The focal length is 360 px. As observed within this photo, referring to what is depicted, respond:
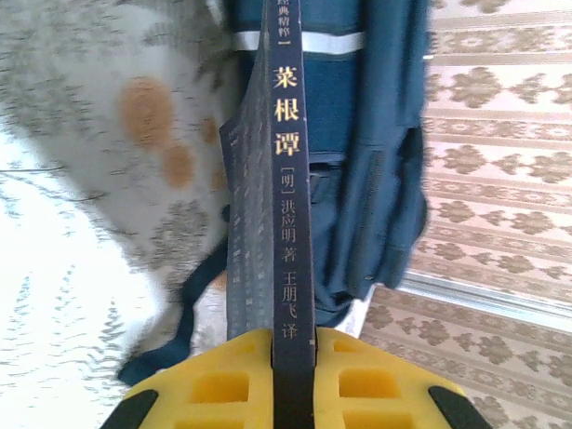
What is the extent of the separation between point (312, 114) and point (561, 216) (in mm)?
634

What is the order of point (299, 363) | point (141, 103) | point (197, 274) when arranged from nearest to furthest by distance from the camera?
point (299, 363) → point (141, 103) → point (197, 274)

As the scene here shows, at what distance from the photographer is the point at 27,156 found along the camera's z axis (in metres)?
0.16

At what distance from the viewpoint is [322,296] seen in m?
0.34

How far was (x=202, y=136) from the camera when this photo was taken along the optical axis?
0.25m

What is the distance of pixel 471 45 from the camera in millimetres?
499

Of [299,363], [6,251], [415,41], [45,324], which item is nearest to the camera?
[299,363]

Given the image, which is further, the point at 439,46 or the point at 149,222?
the point at 439,46

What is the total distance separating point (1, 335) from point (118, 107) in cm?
12.1

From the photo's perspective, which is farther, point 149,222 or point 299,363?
point 149,222

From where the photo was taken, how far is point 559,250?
27.95 inches

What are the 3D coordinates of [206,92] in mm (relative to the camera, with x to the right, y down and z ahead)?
(-55, -85, 251)

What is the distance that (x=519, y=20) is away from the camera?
0.46m

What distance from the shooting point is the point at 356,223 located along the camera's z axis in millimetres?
293

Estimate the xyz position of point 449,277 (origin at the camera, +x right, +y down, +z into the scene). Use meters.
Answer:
(0.419, 0.162, 0.924)

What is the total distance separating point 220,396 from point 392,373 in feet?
0.11

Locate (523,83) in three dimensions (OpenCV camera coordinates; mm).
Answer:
(336, -186, 509)

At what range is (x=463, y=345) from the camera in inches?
33.71

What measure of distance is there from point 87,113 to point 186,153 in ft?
0.24

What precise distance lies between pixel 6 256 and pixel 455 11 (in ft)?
1.81

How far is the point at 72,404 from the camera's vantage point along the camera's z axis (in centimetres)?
19.6

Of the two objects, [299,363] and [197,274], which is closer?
[299,363]

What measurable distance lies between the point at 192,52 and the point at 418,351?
862mm
